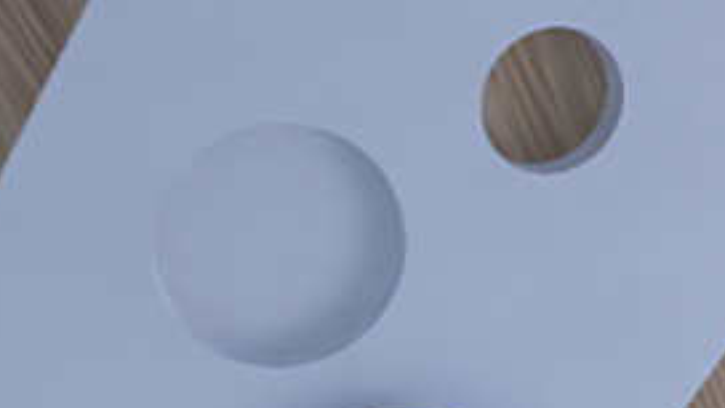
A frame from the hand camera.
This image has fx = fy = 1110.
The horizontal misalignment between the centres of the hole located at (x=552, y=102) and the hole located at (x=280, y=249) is 5 centimeters.
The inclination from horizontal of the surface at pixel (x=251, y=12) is 0 deg.
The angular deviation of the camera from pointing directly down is 17 deg.
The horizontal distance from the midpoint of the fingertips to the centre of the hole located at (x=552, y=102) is 7 centimeters.
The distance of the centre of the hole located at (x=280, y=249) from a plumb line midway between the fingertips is 2 centimeters.
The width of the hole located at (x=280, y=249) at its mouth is 5 centimeters.
